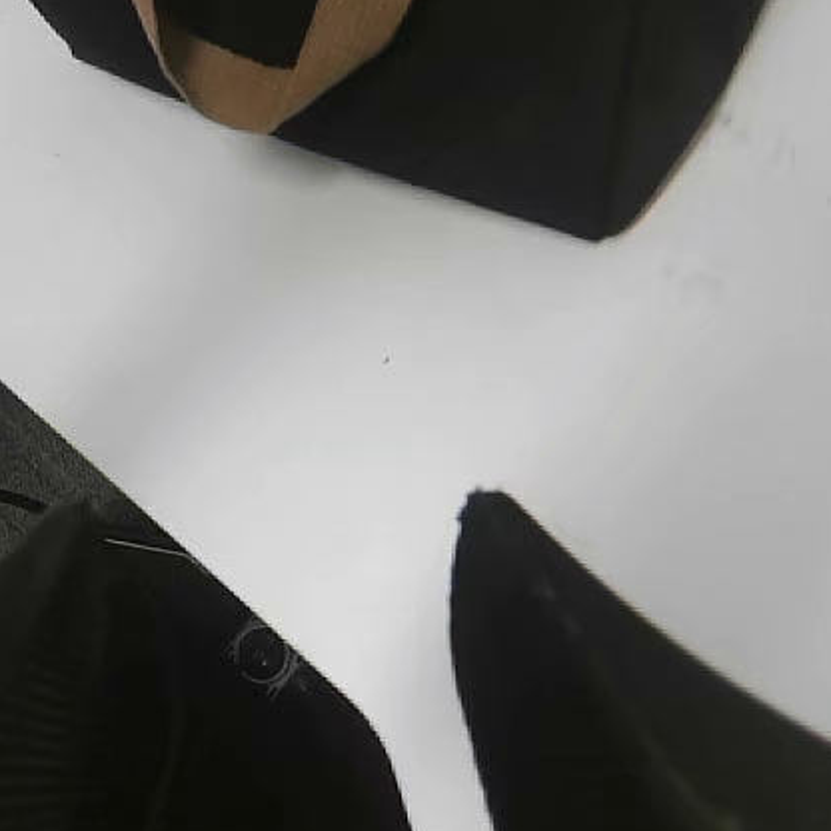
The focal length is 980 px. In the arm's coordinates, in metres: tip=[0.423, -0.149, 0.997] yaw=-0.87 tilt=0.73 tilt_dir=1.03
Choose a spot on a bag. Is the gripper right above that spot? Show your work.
Bag: at (524, 70)
Spot straight below the gripper: (450, 612)
Offset right in the picture ≈ 0.036 m
Offset up in the picture ≈ 0.146 m
Picture right, in the arm's axes = (cos(yaw), sin(yaw)) = (cos(-0.87), sin(-0.87)) = (0.645, -0.764)
Picture up, in the arm's axes = (-sin(yaw), cos(yaw)) = (0.764, 0.645)
Move = offset right * picture right + offset up * picture up = 0.036 * (0.645, -0.764) + 0.146 * (0.764, 0.645) = (0.135, 0.067) m
Target = tip + move = (0.423, -0.149) + (0.135, 0.067) = (0.558, -0.082) m
Distance to move = sqrt(0.135^2 + 0.067^2) = 0.151 m
Lined up (within 0.02 m)? 0.151 >= 0.02, so no
